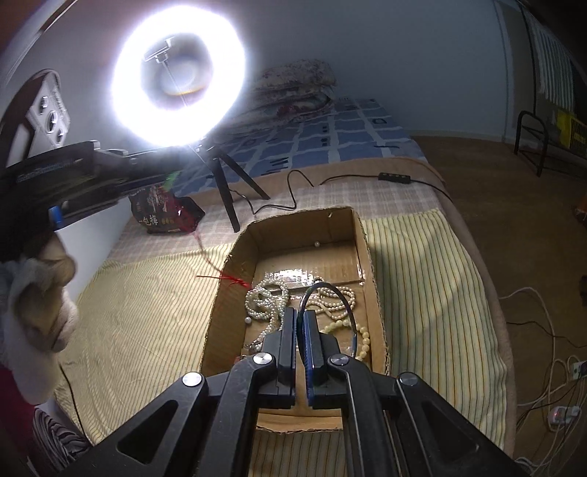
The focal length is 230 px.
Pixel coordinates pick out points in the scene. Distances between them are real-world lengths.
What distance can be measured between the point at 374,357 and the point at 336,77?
5.220 ft

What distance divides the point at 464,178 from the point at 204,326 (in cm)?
129.2

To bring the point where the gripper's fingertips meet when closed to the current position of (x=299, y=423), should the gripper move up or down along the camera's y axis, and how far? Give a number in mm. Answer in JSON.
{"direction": "down", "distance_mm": 112}

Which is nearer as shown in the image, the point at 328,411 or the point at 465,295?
the point at 328,411

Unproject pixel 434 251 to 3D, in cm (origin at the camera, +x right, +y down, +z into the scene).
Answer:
(19.5, -0.6, 27.5)

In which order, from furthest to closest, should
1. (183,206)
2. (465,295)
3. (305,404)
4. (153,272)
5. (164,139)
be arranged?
(183,206) → (153,272) → (164,139) → (465,295) → (305,404)

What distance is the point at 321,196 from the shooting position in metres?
0.449

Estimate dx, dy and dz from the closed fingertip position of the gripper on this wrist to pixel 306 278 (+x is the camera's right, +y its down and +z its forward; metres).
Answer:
(0.015, -0.005, 0.178)

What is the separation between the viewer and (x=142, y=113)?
304 millimetres

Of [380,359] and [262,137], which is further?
[262,137]

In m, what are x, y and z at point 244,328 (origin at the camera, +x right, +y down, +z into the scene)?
(-0.066, 0.097, 0.281)

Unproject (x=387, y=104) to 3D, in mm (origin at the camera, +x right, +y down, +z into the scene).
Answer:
(637, -1044, 1212)

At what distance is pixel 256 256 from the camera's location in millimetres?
358

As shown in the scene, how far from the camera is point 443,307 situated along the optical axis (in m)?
0.222

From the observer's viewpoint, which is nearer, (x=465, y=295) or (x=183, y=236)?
(x=465, y=295)

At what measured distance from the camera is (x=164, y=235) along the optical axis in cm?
53.4

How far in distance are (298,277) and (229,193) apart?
243 millimetres

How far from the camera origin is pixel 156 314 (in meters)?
0.346

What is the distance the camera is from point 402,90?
3.629ft

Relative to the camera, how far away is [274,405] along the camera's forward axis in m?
0.064

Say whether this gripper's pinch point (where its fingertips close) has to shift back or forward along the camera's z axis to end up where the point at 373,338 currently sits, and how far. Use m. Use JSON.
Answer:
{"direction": "forward", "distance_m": 0.078}

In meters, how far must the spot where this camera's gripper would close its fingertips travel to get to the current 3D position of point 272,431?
0.106

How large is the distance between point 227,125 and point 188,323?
1.080 metres

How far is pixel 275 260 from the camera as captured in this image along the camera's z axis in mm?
347

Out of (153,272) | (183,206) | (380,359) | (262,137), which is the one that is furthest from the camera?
(262,137)

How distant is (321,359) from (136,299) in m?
0.478

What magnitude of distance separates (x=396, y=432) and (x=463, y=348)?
21.3cm
